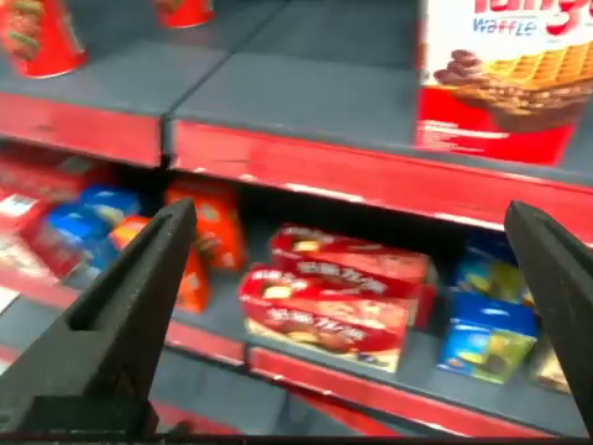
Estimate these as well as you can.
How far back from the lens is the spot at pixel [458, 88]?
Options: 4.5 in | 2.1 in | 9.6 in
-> 9.6 in
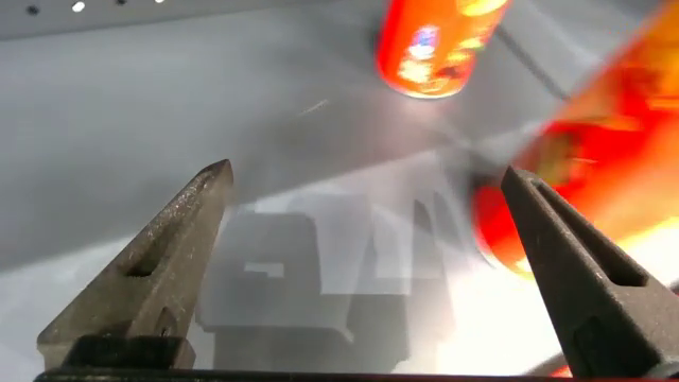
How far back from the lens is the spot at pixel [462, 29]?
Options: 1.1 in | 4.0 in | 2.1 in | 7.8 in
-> 7.8 in
